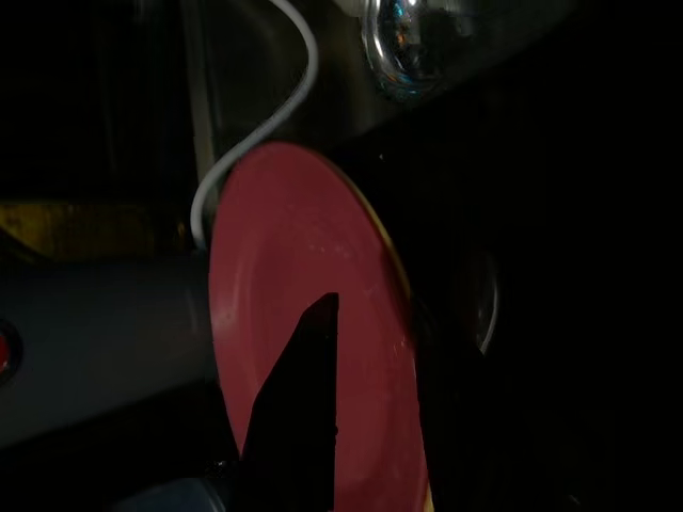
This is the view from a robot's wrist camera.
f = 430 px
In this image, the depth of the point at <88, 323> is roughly 0.285 m.
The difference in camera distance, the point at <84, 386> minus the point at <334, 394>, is 0.207 m.
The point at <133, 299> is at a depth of 0.307 m.
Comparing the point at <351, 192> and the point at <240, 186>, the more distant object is the point at <240, 186>.
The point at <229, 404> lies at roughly 0.277 m from the camera.
